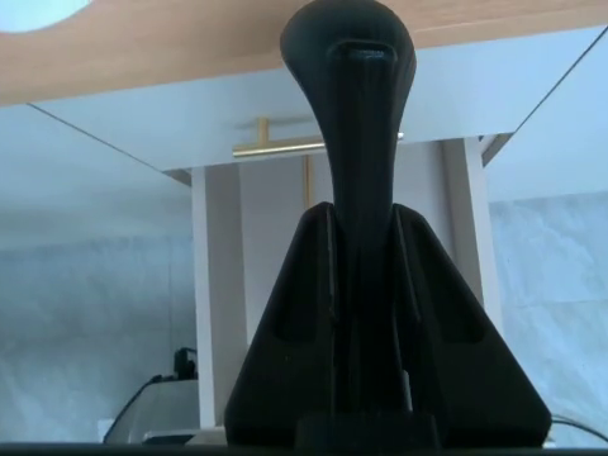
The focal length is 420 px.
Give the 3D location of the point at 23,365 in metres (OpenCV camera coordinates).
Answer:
(-0.750, 0.369, 1.145)

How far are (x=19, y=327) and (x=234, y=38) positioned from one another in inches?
47.70

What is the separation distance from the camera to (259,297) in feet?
2.096

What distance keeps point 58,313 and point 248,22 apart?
1131 millimetres

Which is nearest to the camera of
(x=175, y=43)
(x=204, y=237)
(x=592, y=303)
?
(x=175, y=43)

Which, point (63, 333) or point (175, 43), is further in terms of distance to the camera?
point (63, 333)

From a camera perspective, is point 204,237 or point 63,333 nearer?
point 204,237

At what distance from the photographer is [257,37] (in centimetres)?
25.5

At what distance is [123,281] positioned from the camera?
3.641 feet

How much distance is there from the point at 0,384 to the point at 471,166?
131.6 centimetres

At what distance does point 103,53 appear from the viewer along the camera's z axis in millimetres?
269

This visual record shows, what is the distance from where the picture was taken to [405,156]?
0.636 meters

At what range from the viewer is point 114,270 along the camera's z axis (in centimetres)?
111.5

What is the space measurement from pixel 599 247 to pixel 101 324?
125.0cm

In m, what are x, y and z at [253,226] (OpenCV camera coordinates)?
(-0.076, -0.003, 0.648)

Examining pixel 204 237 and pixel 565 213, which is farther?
pixel 565 213

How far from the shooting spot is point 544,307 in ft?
3.016

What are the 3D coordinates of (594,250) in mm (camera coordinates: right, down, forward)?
(674, 52, 902)

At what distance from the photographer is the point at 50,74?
10.94 inches

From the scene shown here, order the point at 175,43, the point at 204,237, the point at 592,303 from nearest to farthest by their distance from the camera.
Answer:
the point at 175,43 < the point at 204,237 < the point at 592,303

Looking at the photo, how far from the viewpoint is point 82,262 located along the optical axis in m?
1.129

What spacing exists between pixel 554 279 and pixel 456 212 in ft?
1.732

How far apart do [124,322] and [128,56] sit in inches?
38.34
